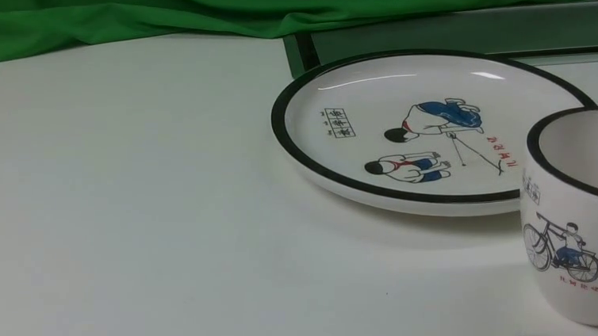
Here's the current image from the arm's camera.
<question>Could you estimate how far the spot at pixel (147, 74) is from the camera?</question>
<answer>547 millimetres</answer>
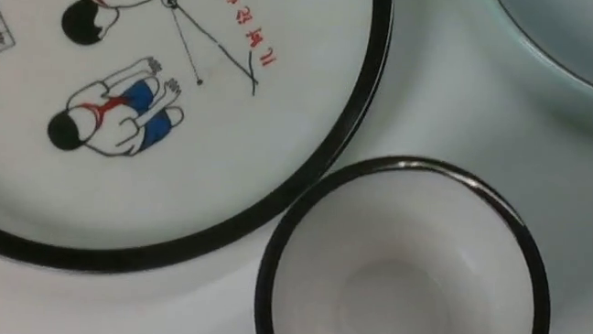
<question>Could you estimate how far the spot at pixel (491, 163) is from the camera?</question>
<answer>296 millimetres</answer>
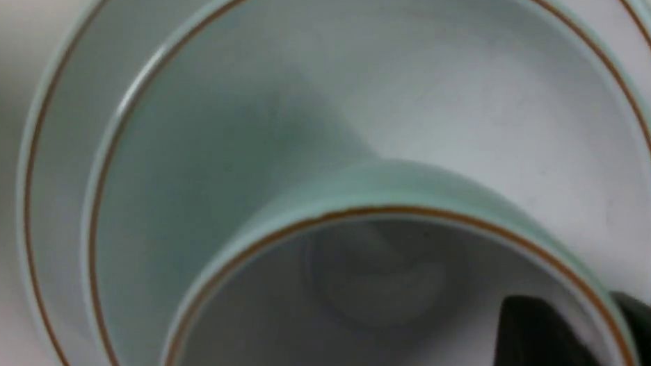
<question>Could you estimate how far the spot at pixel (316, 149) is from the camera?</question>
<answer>174 millimetres</answer>
